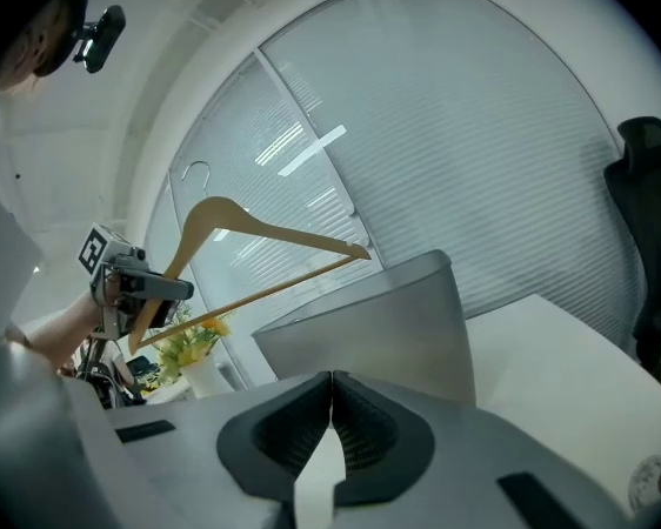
<question>Quick one: how much further out is the surface at x=436, y=192 than the container located at x=380, y=319 (cm)?</question>
<answer>27.7 cm</answer>
<question>Quick one: how much further out is the surface at x=496, y=317 than the surface at x=179, y=335 (cm)?</question>
<answer>8.5 cm</answer>
<question>Quick one: how much further out is the surface at x=180, y=191 than the surface at x=225, y=218 (cm)?</question>
<answer>83.0 cm</answer>
